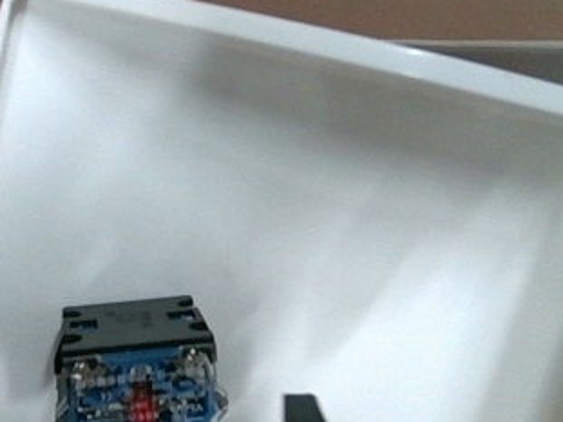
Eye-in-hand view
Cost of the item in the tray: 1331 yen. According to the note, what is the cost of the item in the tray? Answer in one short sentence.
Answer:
The item costs 1331 yen.
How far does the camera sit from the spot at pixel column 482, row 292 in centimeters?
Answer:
19.1
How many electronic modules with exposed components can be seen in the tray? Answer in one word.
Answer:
One
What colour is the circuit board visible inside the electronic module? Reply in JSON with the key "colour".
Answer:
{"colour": "blue"}
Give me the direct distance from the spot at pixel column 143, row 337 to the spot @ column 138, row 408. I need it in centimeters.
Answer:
1.5
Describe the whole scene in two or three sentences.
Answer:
The photo looks down into a mostly empty white tray with a raised rim, with a brown surface beyond it. At the lower left is an electronic module with a black top part and a blue circuit board carrying small components, including a red one. A small dark object pokes in at the bottom edge of the view.
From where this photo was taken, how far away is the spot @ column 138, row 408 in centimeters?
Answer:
14.3
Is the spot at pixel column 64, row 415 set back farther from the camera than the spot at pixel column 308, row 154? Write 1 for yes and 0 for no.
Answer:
0
